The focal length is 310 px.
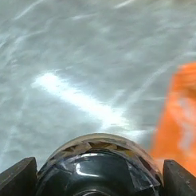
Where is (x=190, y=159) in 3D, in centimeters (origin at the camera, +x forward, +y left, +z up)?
(23.6, -7.1, -4.7)

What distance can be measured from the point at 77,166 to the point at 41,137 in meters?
0.18

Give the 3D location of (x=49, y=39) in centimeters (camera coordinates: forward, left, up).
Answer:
(32.1, 4.8, 5.8)

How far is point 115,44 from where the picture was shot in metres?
0.31

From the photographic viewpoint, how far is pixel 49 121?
11.90 inches

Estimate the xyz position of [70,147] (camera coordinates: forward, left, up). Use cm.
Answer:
(14.3, 1.3, -2.3)

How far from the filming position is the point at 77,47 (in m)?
0.32

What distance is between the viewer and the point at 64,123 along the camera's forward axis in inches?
11.81

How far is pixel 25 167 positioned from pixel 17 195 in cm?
1.4

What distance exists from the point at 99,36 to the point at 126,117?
8.5cm

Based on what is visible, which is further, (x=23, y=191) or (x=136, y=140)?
(x=136, y=140)

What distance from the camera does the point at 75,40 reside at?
1.043 feet

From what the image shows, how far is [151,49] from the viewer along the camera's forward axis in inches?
12.11

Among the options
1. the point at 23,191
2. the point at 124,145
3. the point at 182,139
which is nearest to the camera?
the point at 23,191

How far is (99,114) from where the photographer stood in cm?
29.9

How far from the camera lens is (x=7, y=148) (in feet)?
0.99

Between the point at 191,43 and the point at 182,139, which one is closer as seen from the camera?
the point at 182,139

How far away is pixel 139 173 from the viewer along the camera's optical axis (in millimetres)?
128

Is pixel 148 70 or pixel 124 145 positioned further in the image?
pixel 148 70

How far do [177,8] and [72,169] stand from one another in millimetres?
239

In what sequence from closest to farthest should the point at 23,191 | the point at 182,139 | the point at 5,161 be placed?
the point at 23,191 < the point at 182,139 < the point at 5,161

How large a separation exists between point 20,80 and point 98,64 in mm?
78
